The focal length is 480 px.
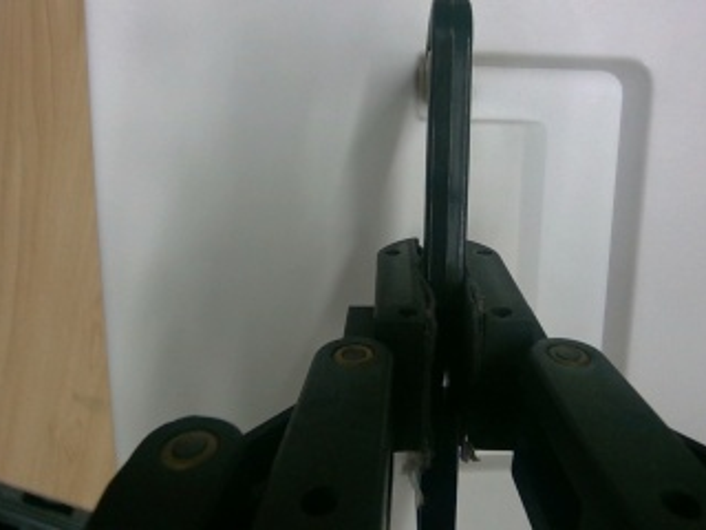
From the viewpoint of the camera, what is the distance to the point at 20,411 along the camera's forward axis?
368 millimetres

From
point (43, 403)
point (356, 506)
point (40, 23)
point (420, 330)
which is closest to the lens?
point (356, 506)

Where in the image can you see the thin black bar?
(448, 133)

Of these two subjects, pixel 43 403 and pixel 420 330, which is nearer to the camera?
pixel 420 330

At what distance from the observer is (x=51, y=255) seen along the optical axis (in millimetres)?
351

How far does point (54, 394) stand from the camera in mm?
362

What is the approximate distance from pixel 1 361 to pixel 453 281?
0.395 metres

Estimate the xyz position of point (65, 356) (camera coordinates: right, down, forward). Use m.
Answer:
(-0.205, 0.066, 0.357)

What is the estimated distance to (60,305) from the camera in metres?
0.354

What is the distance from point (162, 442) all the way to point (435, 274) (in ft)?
0.177

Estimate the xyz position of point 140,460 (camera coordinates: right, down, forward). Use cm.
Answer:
(-2.5, 2.3, 5.8)

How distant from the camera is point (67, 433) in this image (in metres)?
0.363

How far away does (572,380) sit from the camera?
6.5cm

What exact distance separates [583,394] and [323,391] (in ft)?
0.116

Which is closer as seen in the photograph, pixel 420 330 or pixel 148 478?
pixel 148 478

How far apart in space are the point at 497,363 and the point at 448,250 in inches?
0.93

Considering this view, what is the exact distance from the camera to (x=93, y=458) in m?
0.361

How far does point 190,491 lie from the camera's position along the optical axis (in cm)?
5.3
